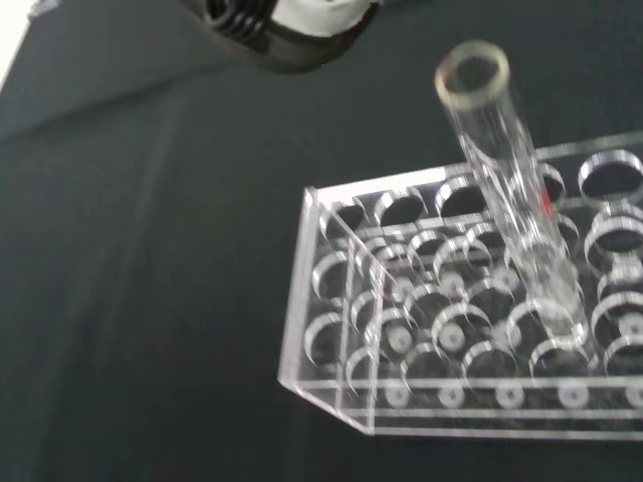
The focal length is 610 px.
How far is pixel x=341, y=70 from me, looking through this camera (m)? 0.382 meters.
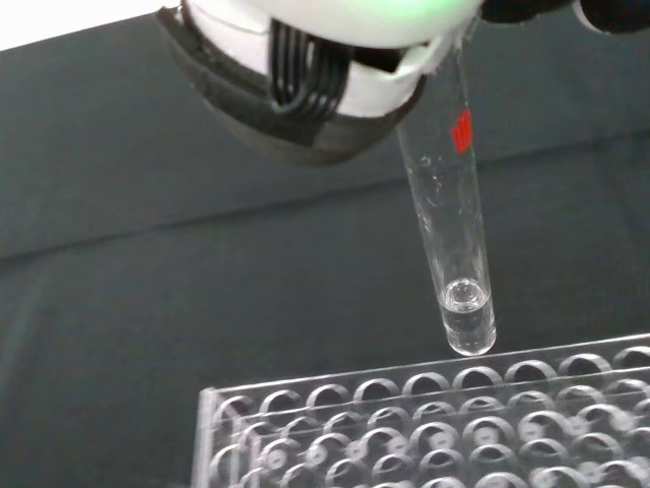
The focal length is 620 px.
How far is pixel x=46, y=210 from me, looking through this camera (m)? 0.550 meters.
